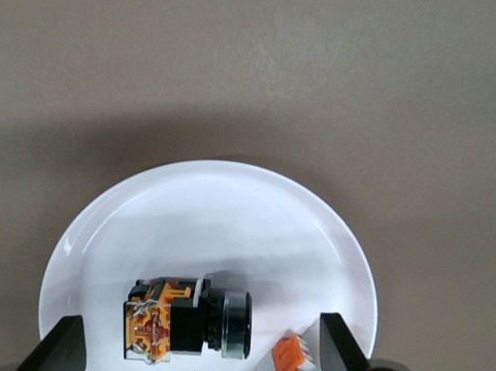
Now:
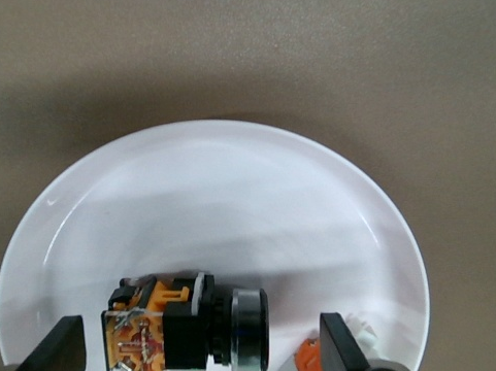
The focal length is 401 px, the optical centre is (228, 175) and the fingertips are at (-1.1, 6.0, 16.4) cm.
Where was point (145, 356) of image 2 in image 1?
[155, 339]
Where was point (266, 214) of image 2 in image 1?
[254, 233]
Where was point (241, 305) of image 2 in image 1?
[231, 304]
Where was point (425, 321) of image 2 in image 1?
[374, 323]
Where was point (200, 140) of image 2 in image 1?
[206, 175]
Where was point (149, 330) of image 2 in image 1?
[159, 318]
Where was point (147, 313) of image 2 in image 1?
[159, 304]
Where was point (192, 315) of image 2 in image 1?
[193, 307]
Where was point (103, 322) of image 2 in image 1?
[124, 309]
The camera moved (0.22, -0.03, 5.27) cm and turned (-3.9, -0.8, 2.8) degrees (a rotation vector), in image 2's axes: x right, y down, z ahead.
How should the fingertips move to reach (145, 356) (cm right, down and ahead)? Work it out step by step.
In image 1: (155, 339)
Lens distortion: small
Without the rotation = (155, 339) rotated by (3.9, 0.8, -2.8) degrees = (170, 311)
Shift in y = 311 − 356 = -45 px
Pixels from centre = 311 − 175 = 136 px
Depth = (focal length × move down − pixels from centre × move ahead) ÷ shift = (401 × (-0.03) − 136 × 5.27) ÷ (-45) = (-12.03 − 716.72) ÷ (-45) = -728.75 ÷ (-45) = 16.2 cm
Right of the camera = (x − centre x) × depth ÷ focal length = (145 − 228) × 16.2 ÷ 401 = -3.4 cm
Down from the camera = (y − centre y) × depth ÷ focal length = (356 − 175) × 16.2 ÷ 401 = 7.3 cm
From the fingertips = (right, down, depth) − fingertips = (-3.4, 7.3, 16.2) − (-1.1, 6.0, 16.4) = (-2.3, 1.3, -0.2) cm
Between the fingers? maybe
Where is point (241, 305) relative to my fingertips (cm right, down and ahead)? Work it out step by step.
In image 1: (231, 304)
Lens distortion: small
Without the rotation = (231, 304) rotated by (3.9, 0.8, -2.8) degrees = (242, 274)
Shift in y = 274 − 305 = -31 px
Pixels from centre = 274 − 175 = 99 px
Depth = (focal length × move down − pixels from centre × move ahead) ÷ shift = (401 × (-0.03) − 99 × 5.27) ÷ (-31) = (-12.03 − 521.73) ÷ (-31) = -533.76 ÷ (-31) = 17.2 cm
Right of the camera = (x − centre x) × depth ÷ focal length = (241 − 228) × 17.2 ÷ 401 = 0.6 cm
Down from the camera = (y − centre y) × depth ÷ focal length = (305 − 175) × 17.2 ÷ 401 = 5.6 cm
From the fingertips = (right, down, depth) − fingertips = (0.6, 5.6, 17.2) − (-1.1, 6.0, 16.4) = (1.7, -0.4, 0.8) cm
Between the fingers? maybe
